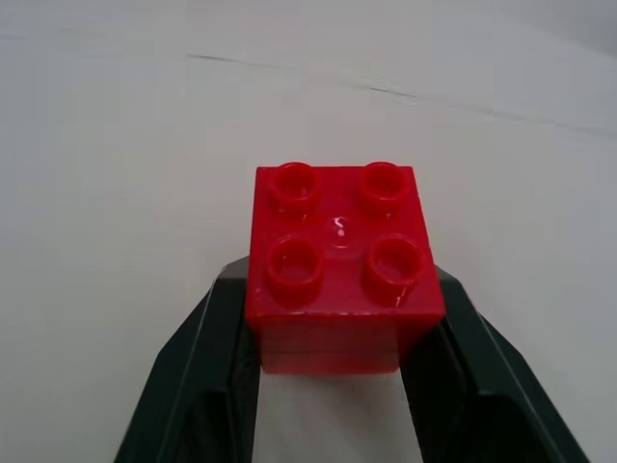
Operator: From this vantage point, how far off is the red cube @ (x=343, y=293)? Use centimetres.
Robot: 6.3 centimetres.
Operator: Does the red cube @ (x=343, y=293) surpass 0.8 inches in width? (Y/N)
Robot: Y.
